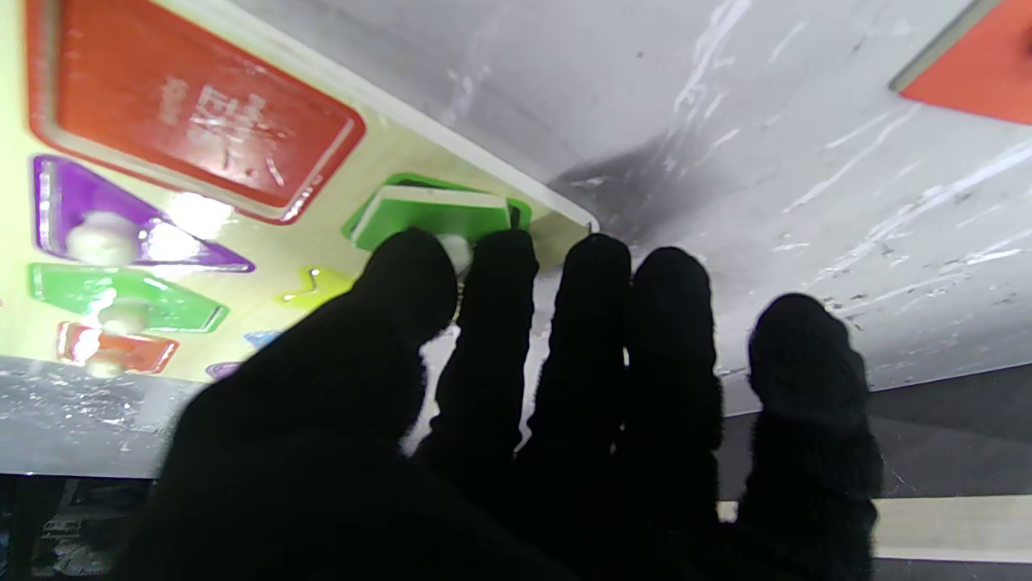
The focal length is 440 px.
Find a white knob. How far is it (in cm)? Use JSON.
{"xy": [101, 240], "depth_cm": 11.5}
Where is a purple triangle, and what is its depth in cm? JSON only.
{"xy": [76, 192], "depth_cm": 10.0}
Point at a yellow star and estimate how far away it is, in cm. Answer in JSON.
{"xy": [331, 277], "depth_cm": 13.8}
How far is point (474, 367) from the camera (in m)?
0.111
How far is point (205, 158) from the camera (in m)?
0.093
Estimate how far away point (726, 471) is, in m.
0.391
